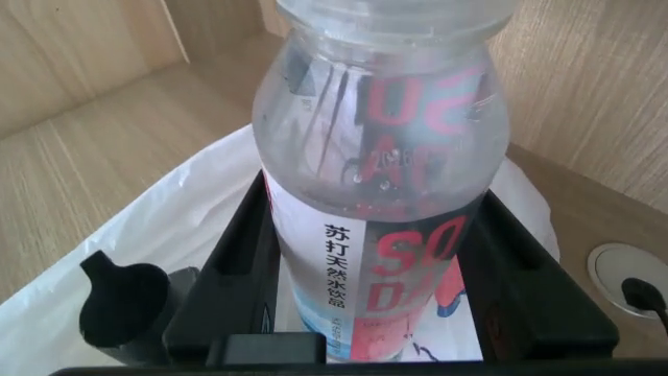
In this picture, how far from the camera is the spot at <240, 224>?
9.3 centimeters

Estimate the true distance between the spot at <57, 244> and the spot at <572, 219>.
46.6 centimeters

I want to know how far the spot at <391, 288> is from the camera.
9.1 centimeters

From the camera, how far is the spot at <389, 147>?
6.5 centimeters

Which sits closer to the camera, the spot at <304, 237> or the spot at <230, 101>, in this frame?
the spot at <304, 237>

